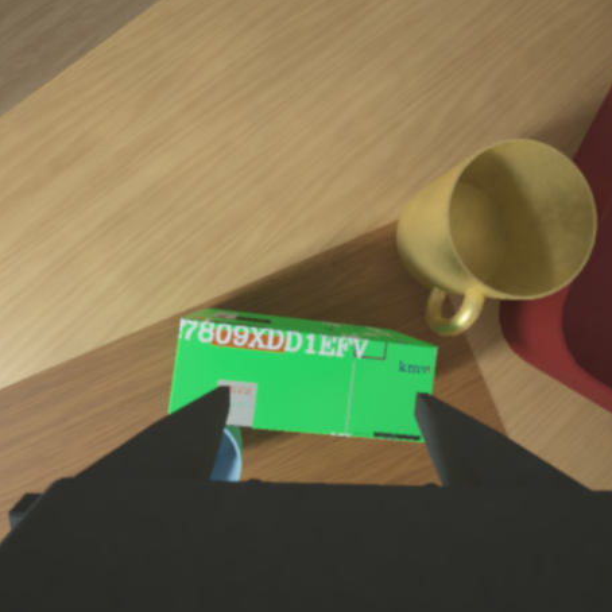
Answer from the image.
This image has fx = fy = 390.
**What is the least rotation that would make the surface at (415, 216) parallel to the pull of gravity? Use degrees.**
2 deg

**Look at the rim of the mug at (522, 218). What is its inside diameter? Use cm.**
8 cm

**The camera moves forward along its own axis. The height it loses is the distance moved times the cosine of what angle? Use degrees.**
6 deg

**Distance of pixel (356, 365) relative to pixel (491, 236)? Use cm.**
15 cm

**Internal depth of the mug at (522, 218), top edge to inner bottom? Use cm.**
7 cm

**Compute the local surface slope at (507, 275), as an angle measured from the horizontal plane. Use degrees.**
88 deg

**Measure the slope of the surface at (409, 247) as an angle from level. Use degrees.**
88 deg

